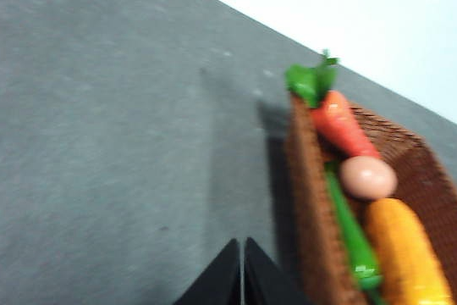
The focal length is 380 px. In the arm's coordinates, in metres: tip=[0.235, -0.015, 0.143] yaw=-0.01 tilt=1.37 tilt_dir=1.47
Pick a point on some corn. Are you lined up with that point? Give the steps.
Corn: at (410, 268)
Going straight down, the gripper lands: below the image
Error right in the image ~ 0.165 m
Error up in the image ~ 0.105 m
Image right, in the arm's axes = (cos(yaw), sin(yaw)) = (cos(-0.01), sin(-0.01)) = (1.000, -0.010)
Image up, in the arm's axes = (-sin(yaw), cos(yaw)) = (0.010, 1.000)
Move = error right * image right + error up * image up = 0.165 * (1.000, -0.010) + 0.105 * (0.010, 1.000) = (0.166, 0.103) m
Target = tip + move = (0.235, -0.015) + (0.166, 0.103) = (0.401, 0.088) m
Distance to move = sqrt(0.166**2 + 0.103**2) = 0.195 m
Lined up (within 0.02 m)? 0.195 >= 0.02, so no
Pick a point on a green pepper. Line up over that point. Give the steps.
Green pepper: at (350, 228)
Going straight down, the gripper lands: below the image
Error right in the image ~ 0.127 m
Error up in the image ~ 0.135 m
Image right, in the arm's axes = (cos(yaw), sin(yaw)) = (cos(-0.01), sin(-0.01)) = (1.000, -0.010)
Image up, in the arm's axes = (-sin(yaw), cos(yaw)) = (0.010, 1.000)
Move = error right * image right + error up * image up = 0.127 * (1.000, -0.010) + 0.135 * (0.010, 1.000) = (0.128, 0.134) m
Target = tip + move = (0.235, -0.015) + (0.128, 0.134) = (0.363, 0.119) m
Distance to move = sqrt(0.128**2 + 0.134**2) = 0.185 m
Lined up to begin with (within 0.02 m)? 0.185 >= 0.02, so no
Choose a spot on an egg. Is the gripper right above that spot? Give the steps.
Egg: at (368, 177)
Going straight down, the gripper lands: below the image
Error right in the image ~ 0.164 m
Error up in the image ~ 0.215 m
Image right, in the arm's axes = (cos(yaw), sin(yaw)) = (cos(-0.01), sin(-0.01)) = (1.000, -0.010)
Image up, in the arm's axes = (-sin(yaw), cos(yaw)) = (0.010, 1.000)
Move = error right * image right + error up * image up = 0.164 * (1.000, -0.010) + 0.215 * (0.010, 1.000) = (0.166, 0.213) m
Target = tip + move = (0.235, -0.015) + (0.166, 0.213) = (0.401, 0.198) m
Distance to move = sqrt(0.166**2 + 0.213**2) = 0.270 m
Lined up (within 0.02 m)? 0.270 >= 0.02, so no
